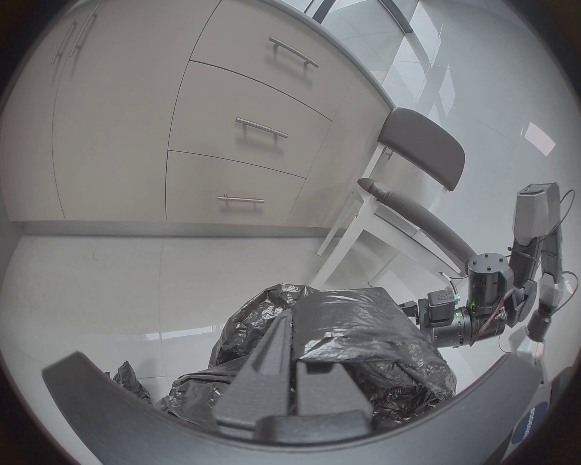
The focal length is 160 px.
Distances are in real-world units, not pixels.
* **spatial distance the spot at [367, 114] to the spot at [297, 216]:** 51.0 centimeters
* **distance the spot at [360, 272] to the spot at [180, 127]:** 97.6 centimeters
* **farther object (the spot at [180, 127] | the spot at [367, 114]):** The spot at [367, 114]
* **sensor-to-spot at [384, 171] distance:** 75.7 centimeters
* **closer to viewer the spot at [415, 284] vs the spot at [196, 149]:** The spot at [196, 149]
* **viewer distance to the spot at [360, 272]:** 82.3 centimeters
